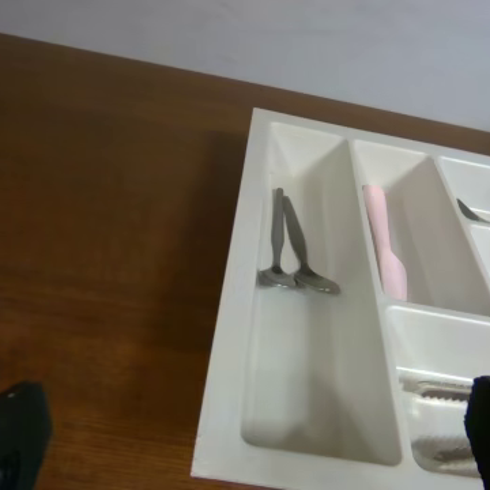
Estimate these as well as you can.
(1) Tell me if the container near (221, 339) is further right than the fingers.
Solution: No.
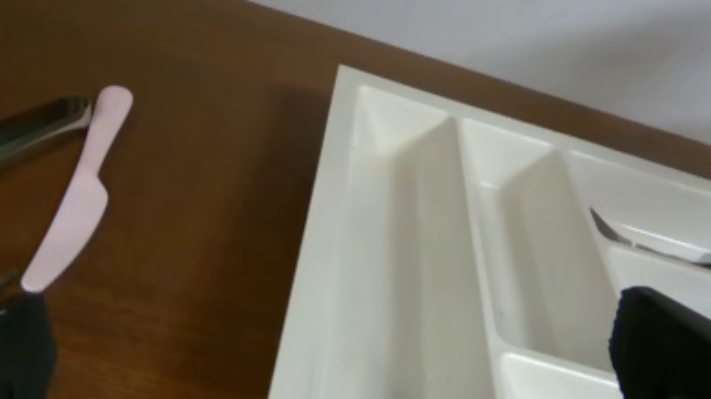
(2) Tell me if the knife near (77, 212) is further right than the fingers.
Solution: No.
